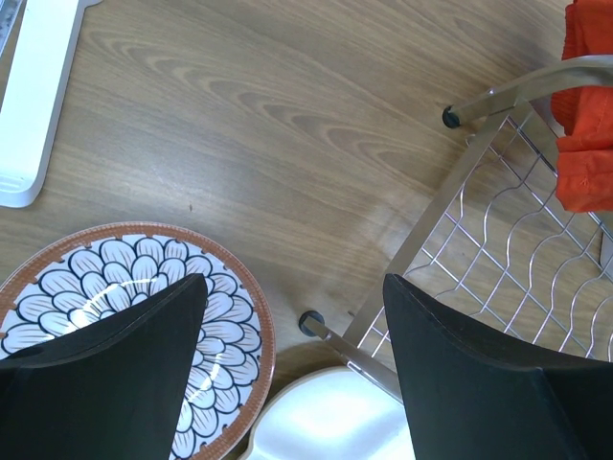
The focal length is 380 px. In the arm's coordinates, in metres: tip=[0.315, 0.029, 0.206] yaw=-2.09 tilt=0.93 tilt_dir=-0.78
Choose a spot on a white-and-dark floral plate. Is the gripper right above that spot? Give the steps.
White-and-dark floral plate: pixel (102, 268)
Spot straight below the gripper: (237, 259)
Offset right in the image ≈ -0.100 m
Offset up in the image ≈ -0.006 m
Image right, in the arm's axes = (cos(yaw), sin(yaw)) = (cos(-2.09), sin(-2.09)) = (-0.496, -0.868)
Image up, in the arm's axes = (-sin(yaw), cos(yaw)) = (0.868, -0.496)
Move = offset right × image right + offset up × image up = -0.100 × (-0.496, -0.868) + (-0.006) × (0.868, -0.496) = (0.044, 0.090) m
New position = tip + move = (0.315, 0.029) + (0.044, 0.090) = (0.359, 0.119) m
Length of the move = √(0.044² + 0.090²) = 0.100 m
Lined up (within 0.02 m)? 0.100 ≥ 0.02, so no
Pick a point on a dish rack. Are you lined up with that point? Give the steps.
Dish rack: pixel (494, 248)
Spot straight below the gripper: (237, 259)
Offset right in the image ≈ 0.295 m
Offset up in the image ≈ 0.004 m
Image right, in the arm's axes = (cos(yaw), sin(yaw)) = (cos(-2.09), sin(-2.09)) = (-0.496, -0.868)
Image up, in the arm's axes = (-sin(yaw), cos(yaw)) = (0.868, -0.496)
Move = offset right × image right + offset up × image up = 0.295 × (-0.496, -0.868) + 0.004 × (0.868, -0.496) = (-0.143, -0.258) m
New position = tip + move = (0.315, 0.029) + (-0.143, -0.258) = (0.172, -0.229) m
Length of the move = √((-0.143)² + (-0.258)²) = 0.295 m
Lined up (within 0.02 m)? 0.295 ≥ 0.02, so no
